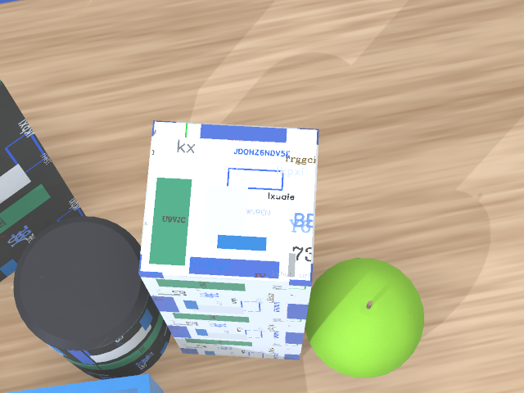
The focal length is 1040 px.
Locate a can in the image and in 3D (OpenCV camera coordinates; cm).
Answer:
(90,298), at (-8.2, 4.8, 49.4)

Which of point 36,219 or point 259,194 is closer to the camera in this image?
point 259,194

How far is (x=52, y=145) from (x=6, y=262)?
8.5 centimetres

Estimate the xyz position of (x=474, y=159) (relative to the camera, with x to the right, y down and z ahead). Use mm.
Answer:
(131, -23, 641)

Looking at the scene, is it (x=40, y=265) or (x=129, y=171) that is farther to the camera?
(x=129, y=171)

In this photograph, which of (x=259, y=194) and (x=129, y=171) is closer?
(x=259, y=194)

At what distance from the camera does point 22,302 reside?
494 mm

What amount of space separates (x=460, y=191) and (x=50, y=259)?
0.263m

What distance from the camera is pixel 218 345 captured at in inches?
22.53

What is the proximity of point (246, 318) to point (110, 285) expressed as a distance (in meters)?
0.067

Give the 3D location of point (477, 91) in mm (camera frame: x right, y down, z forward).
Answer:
(136, -66, 655)

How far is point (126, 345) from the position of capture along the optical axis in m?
0.516

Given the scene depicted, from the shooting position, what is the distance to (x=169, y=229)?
413 mm

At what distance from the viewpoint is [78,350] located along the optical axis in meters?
0.491

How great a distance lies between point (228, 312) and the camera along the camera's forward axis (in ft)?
1.561

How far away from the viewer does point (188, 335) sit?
54.4 centimetres

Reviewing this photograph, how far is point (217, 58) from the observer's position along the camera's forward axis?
26.11 inches

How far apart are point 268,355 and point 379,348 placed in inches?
2.93
